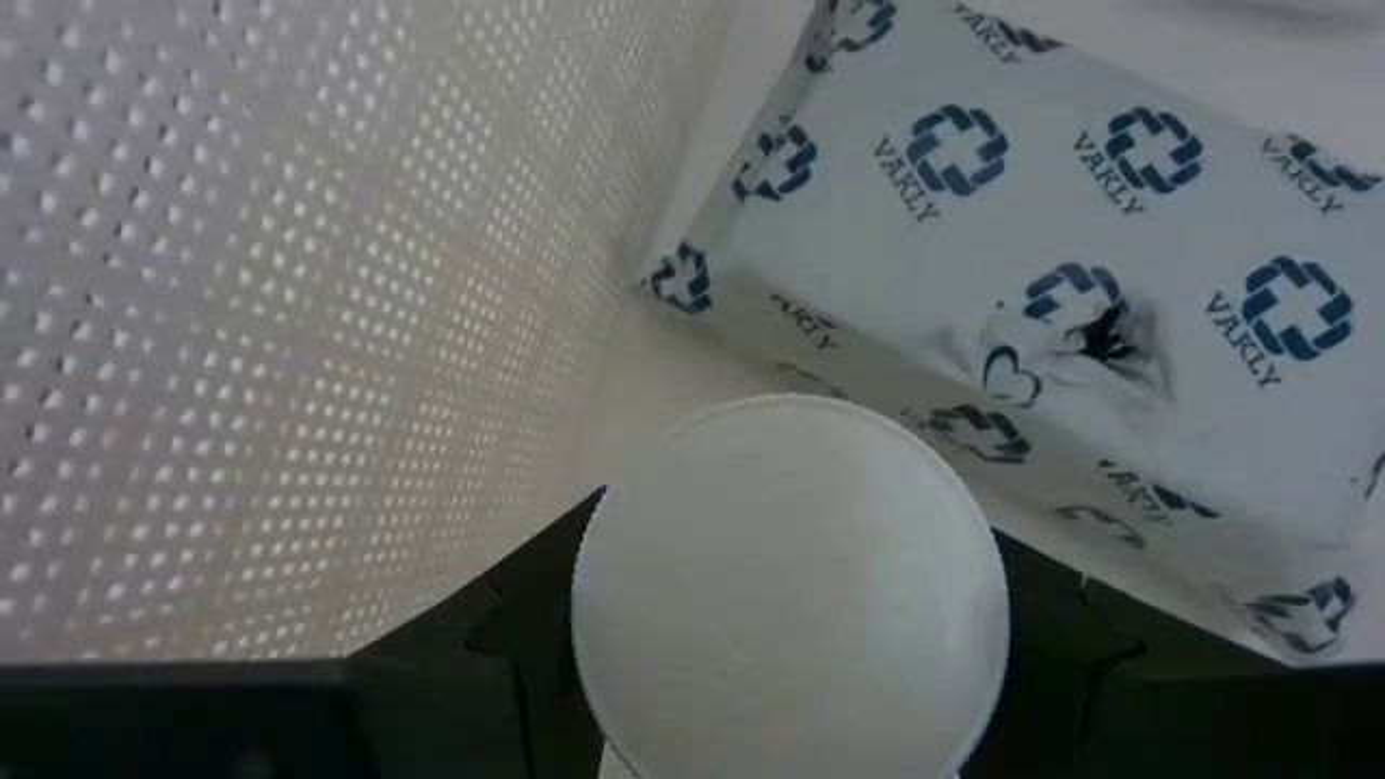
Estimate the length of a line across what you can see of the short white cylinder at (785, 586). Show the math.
Physical size ≈ 4.3 cm
Edge pixels: (572, 586), (1007, 586)
Size in pixels = 1007 − 572 = 435 px
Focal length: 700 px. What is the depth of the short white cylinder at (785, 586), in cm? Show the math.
Depth = focal length × physical size / size in pixels = 700 × 4.3 / 435 = 6.9 cm
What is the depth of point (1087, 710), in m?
0.060
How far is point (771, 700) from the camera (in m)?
0.066
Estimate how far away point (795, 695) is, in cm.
6.6
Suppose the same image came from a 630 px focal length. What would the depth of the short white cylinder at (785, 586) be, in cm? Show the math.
Depth = focal length × physical size / size in pixels = 630 × 4.3 / 435 = 6.2 cm
